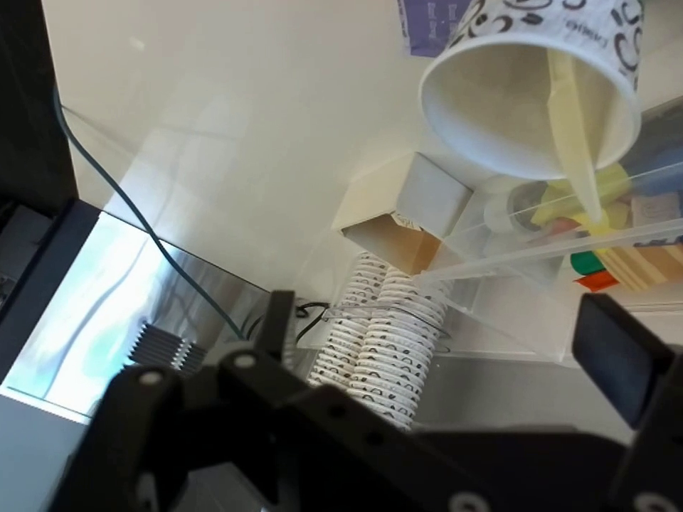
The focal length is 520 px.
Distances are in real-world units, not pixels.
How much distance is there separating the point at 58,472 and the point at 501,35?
1.70 m

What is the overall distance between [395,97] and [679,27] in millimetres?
199

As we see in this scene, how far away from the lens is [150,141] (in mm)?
722

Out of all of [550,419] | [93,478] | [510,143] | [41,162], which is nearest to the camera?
[93,478]

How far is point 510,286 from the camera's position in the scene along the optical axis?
561 millimetres

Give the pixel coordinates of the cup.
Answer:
(486, 107)

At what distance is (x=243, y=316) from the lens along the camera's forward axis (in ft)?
4.59

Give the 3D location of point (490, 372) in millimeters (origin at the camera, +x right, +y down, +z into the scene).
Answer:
(180, 142, 633)

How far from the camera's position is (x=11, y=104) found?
11.032ft

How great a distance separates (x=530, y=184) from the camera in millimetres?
413

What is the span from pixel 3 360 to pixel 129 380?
1.24 m

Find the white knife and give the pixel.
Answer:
[568, 128]

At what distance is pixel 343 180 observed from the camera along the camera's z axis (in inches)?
23.83

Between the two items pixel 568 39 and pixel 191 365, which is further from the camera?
pixel 191 365

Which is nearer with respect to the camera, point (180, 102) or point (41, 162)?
point (180, 102)

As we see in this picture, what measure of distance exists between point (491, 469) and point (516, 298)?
49.5 centimetres

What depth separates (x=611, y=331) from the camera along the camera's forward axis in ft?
0.46

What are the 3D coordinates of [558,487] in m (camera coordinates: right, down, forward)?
(0.034, 0.037, 0.083)

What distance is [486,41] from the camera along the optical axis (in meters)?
0.19
